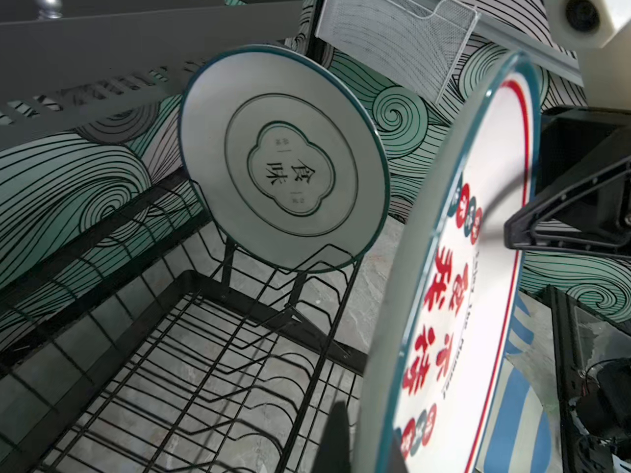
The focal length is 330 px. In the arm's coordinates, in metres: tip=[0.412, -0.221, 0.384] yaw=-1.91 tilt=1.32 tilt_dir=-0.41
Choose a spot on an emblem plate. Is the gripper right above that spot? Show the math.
Emblem plate: at (282, 155)
Going straight down, the gripper lands at: (355, 413)
Offset right in the image ≈ -0.049 m
Offset up in the image ≈ 0.225 m
Image right, in the arm's axes = (cos(yaw), sin(yaw)) = (cos(-1.91), sin(-1.91)) = (-0.333, -0.943)
Image up, in the arm's axes = (-sin(yaw), cos(yaw)) = (0.943, -0.333)
Move = offset right · image right + offset up · image up = -0.049 · (-0.333, -0.943) + 0.225 · (0.943, -0.333) = (0.228, -0.029) m
Goal = tip + move = (0.412, -0.221) + (0.228, -0.029) = (0.640, -0.250) m
Distance to move = √(0.228² + (-0.029)²) = 0.230 m
Lined up (within 0.02 m)? 0.230 ≥ 0.02, so no
